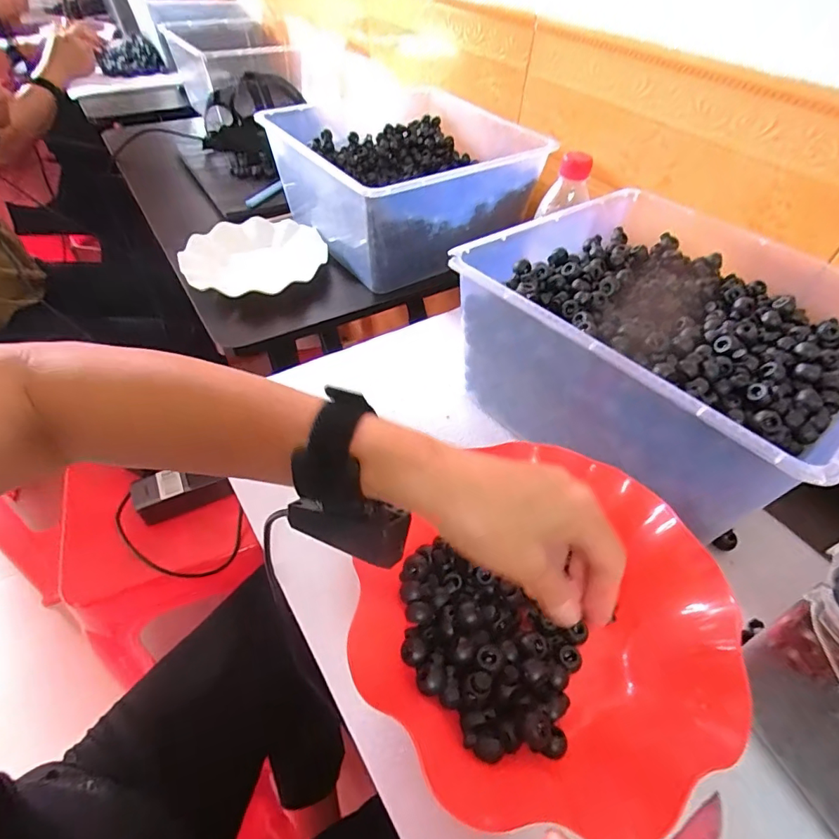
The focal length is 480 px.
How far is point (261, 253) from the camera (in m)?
0.644
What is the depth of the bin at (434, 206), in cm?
70.6
